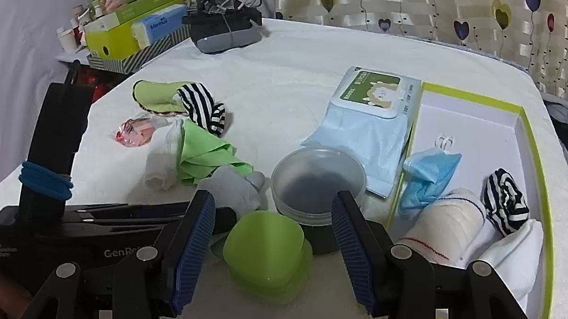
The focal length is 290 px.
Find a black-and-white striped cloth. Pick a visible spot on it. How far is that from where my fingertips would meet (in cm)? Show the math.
Where the fingertips would meet: at (272, 204), depth ≈ 12.9 cm
Black-and-white striped cloth: at (208, 114), depth ≈ 32.4 cm
Forward = object depth − fingertip depth = 32.4 − 12.9 = 19.5 cm
Right of the fingertips ≈ -7.1 cm
Down from the fingertips ≈ -4.9 cm
Straight-line distance = √(forward² + right² + down²) = √(19.5² + (-7.1)² + (-4.9)²) = 21.3 cm
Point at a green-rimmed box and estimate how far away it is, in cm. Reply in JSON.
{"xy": [490, 131], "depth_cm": 28.2}
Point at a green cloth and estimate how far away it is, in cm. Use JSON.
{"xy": [203, 152], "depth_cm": 29.9}
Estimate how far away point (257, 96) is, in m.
0.41
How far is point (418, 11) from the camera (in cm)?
63.7
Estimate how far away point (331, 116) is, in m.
0.25
